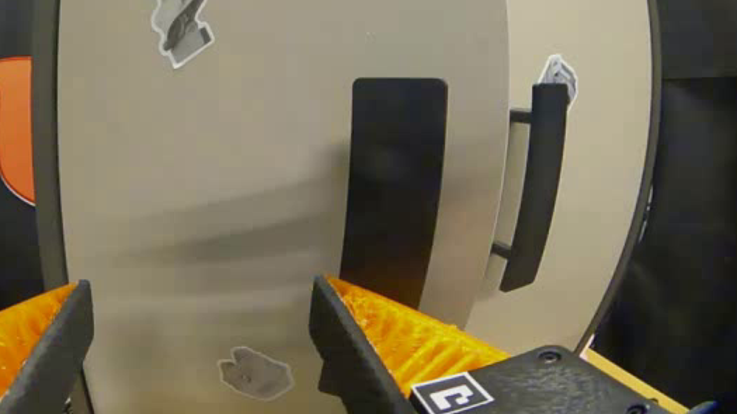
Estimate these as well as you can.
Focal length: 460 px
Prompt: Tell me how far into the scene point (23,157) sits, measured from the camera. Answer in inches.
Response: I'd estimate 23.5 in.

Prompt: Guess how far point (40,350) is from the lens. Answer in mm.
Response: Its depth is about 91 mm.

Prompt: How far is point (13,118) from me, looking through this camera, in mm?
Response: Depth: 574 mm.

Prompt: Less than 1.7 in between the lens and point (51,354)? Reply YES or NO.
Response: NO

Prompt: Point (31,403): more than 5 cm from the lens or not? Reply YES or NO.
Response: YES

